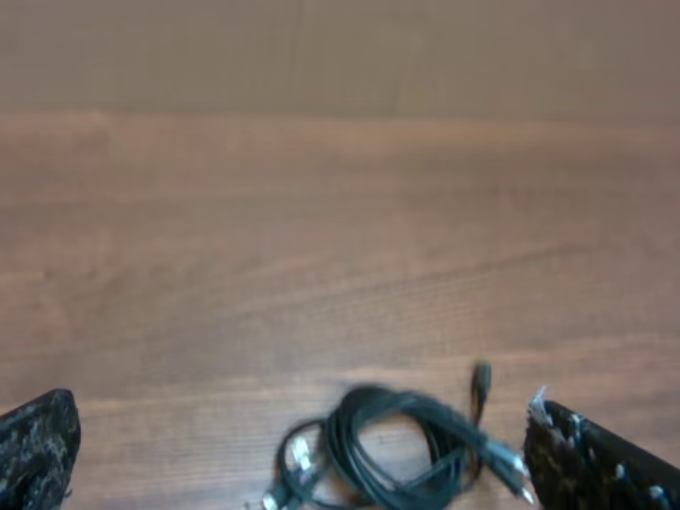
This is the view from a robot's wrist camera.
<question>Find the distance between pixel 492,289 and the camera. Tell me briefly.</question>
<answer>From the lens, pixel 492,289 is about 0.458 m away.</answer>
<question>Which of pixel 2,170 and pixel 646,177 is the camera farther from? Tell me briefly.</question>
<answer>Between pixel 2,170 and pixel 646,177, the object deeper in the scene is pixel 646,177.</answer>
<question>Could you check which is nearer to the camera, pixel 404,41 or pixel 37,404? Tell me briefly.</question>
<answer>Between pixel 404,41 and pixel 37,404, the lens is nearest to pixel 37,404.</answer>
